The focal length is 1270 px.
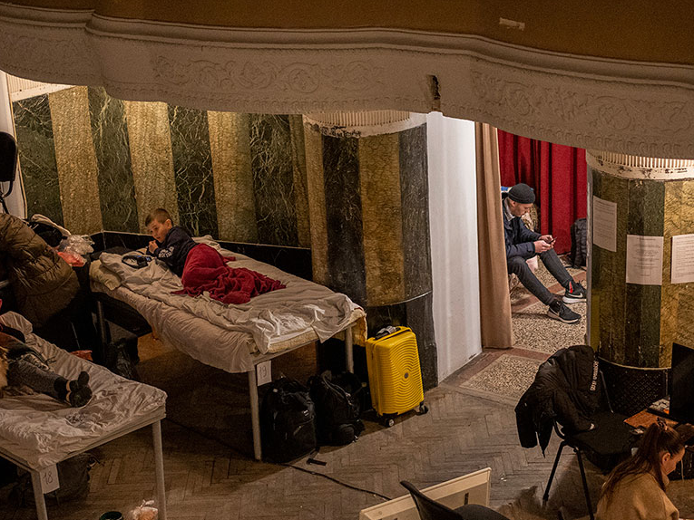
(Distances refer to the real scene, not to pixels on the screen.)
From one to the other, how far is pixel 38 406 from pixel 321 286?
2629mm

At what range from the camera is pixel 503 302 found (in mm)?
11221

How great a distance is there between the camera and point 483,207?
428 inches

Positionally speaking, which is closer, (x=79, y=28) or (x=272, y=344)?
(x=79, y=28)

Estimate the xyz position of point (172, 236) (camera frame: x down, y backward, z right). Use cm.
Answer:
(-19, -1061, -144)

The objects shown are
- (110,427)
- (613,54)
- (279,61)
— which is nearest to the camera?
(613,54)

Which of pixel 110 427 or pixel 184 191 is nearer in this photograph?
pixel 110 427

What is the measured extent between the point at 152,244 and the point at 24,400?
2641 millimetres

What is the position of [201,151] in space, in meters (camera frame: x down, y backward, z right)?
(-0.95, -11.21, -1.27)

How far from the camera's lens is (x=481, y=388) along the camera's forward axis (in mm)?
10644

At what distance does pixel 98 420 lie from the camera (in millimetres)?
8257

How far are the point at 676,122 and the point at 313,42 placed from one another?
198 centimetres

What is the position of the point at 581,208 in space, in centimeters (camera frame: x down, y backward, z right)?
(-53, -1301, 244)

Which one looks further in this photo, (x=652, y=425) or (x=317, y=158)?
(x=317, y=158)

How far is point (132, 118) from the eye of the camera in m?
11.4

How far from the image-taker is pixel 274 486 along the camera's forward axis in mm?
9261

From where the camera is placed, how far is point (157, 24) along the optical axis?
22.6 feet

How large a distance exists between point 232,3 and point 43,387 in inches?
124

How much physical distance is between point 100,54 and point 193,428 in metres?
3.90

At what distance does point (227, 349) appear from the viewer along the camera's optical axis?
9.32m

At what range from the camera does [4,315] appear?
9.51 m

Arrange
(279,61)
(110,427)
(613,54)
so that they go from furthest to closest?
(110,427) > (279,61) > (613,54)

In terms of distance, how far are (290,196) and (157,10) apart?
163 inches
